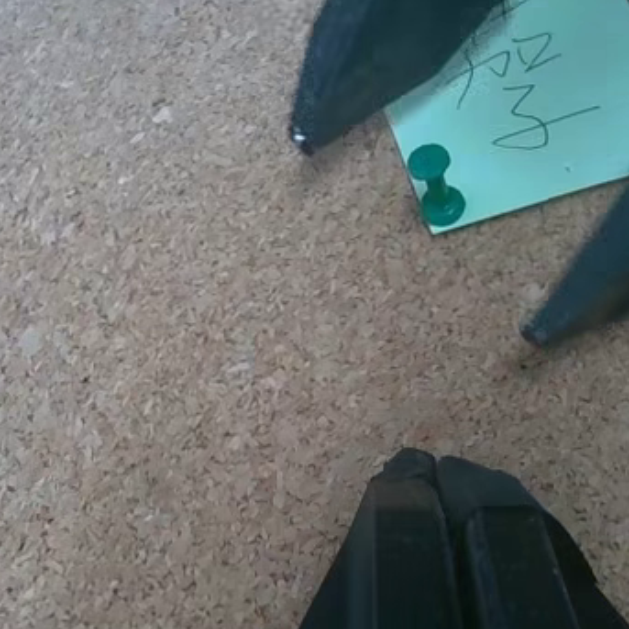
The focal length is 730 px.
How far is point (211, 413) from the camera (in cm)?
11.6
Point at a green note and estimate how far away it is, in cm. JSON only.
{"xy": [549, 107], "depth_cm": 13.0}
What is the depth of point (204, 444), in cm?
11.4
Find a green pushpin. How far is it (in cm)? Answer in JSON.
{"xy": [442, 206], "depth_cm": 12.2}
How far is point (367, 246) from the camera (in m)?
0.12
